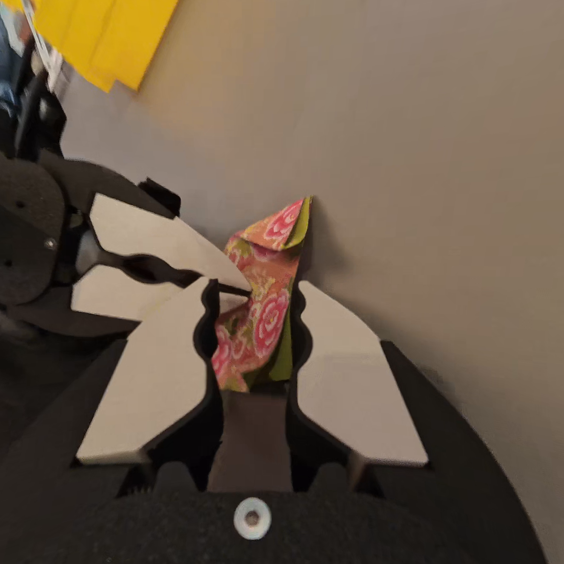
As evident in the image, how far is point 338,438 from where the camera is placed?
0.064 metres

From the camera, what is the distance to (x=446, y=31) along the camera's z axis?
0.144 meters

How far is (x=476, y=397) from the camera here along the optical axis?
0.342 feet

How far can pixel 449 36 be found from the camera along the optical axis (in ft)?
0.467

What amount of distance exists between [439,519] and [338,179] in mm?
141

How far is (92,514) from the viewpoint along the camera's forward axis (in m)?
0.044

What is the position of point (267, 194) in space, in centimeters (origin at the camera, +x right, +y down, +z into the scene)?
(-1.0, -5.1, 18.9)

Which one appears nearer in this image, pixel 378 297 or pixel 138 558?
pixel 138 558

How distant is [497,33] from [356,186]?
0.069m

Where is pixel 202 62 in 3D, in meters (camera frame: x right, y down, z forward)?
(-0.071, -0.188, 0.277)

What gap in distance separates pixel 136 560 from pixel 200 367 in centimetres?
4.3

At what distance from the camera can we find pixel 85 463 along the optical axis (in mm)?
54

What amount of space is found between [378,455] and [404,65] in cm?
16.4

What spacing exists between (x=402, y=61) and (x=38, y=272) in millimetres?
201

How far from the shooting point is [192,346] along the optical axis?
0.085 m

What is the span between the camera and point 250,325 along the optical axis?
0.550 ft

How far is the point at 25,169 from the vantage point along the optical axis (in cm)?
14.4

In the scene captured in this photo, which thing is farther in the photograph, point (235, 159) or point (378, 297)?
point (235, 159)

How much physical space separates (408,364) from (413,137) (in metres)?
0.102

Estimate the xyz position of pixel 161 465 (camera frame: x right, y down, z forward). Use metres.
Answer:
(-0.025, 0.039, 0.058)

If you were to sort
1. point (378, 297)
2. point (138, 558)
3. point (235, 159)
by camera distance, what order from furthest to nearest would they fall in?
point (235, 159) > point (378, 297) > point (138, 558)

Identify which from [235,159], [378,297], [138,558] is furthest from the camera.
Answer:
[235,159]
